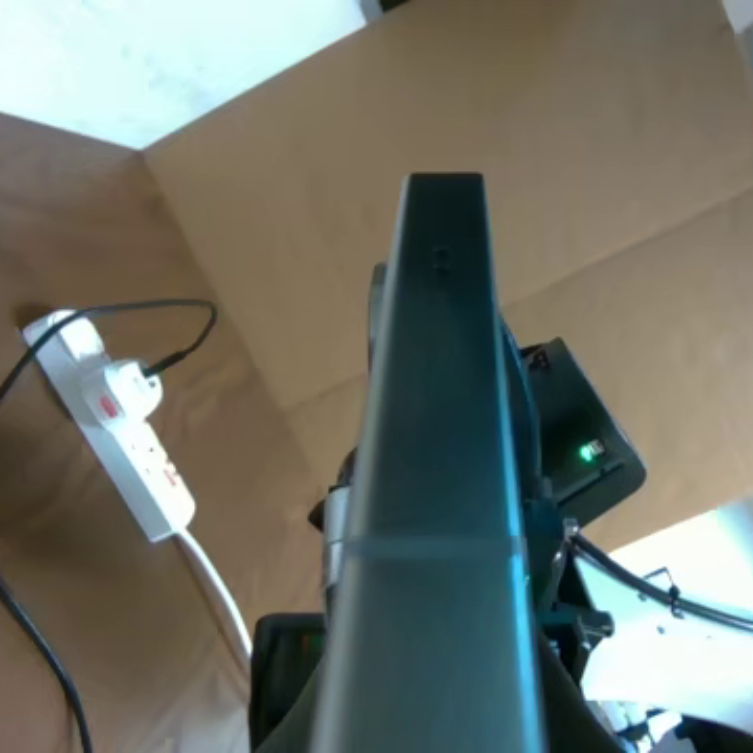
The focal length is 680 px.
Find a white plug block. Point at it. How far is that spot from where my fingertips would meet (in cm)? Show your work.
Where the fingertips would meet: at (448, 618), depth ≈ 9.5 cm
White plug block: at (80, 369), depth ≈ 53.9 cm
Ahead = object depth − fingertip depth = 53.9 − 9.5 = 44.4 cm
Right of the fingertips ≈ -29.8 cm
Down from the fingertips ≈ -4.1 cm
Straight-line distance = √(ahead² + right² + down²) = √(44.4² + (-29.8)² + (-4.1)²) = 53.6 cm
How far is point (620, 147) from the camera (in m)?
0.89
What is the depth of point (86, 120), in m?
0.75
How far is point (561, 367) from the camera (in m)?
0.26
